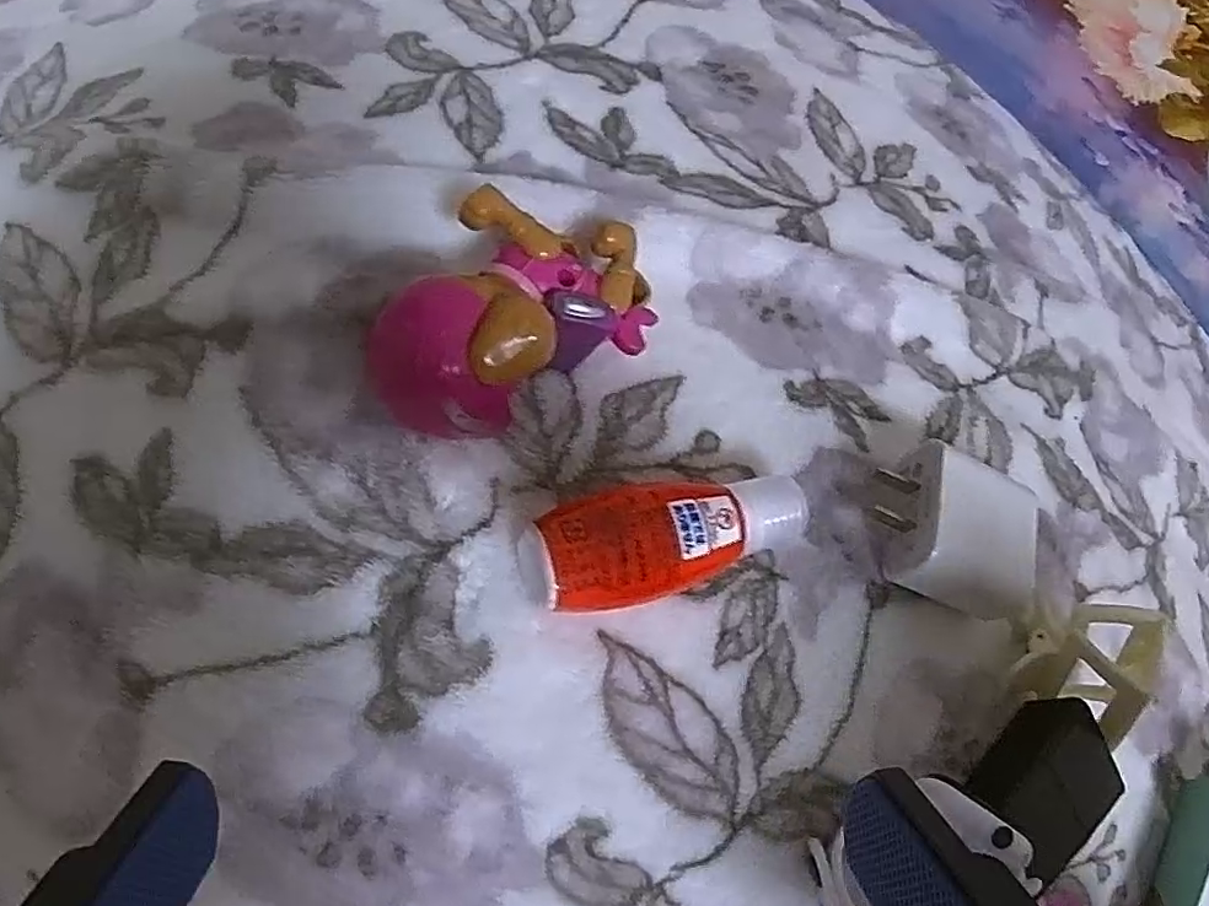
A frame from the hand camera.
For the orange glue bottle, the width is 0.03 m.
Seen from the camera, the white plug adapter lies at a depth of 0.18 m.
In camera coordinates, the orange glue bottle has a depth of 0.17 m.
